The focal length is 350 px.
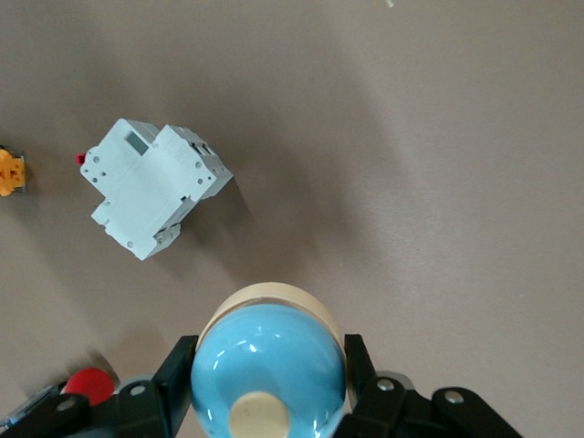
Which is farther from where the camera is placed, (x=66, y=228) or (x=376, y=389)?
(x=66, y=228)

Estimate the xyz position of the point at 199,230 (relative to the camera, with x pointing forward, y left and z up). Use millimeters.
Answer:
(246, 66, -7)

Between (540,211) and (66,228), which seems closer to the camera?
(540,211)

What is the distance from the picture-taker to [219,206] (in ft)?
0.79

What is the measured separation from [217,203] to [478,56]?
18.6 cm

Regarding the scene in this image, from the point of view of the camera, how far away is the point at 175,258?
0.25 m

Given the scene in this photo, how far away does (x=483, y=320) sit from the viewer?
23.6 centimetres

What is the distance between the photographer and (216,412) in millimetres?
120

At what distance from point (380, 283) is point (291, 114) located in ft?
0.41

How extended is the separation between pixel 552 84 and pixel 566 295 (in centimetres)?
13.3

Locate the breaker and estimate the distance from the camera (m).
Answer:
(154, 187), 0.208 m

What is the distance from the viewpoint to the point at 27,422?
0.10 meters

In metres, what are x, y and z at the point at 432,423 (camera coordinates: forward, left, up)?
(0.101, -0.040, -0.059)

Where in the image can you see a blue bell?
(269, 374)

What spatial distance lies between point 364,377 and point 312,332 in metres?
0.02

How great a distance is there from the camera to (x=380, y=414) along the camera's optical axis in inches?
3.69

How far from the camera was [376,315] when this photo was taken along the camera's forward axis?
243 millimetres

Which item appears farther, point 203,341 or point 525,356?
point 525,356

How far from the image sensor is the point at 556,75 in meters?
0.20
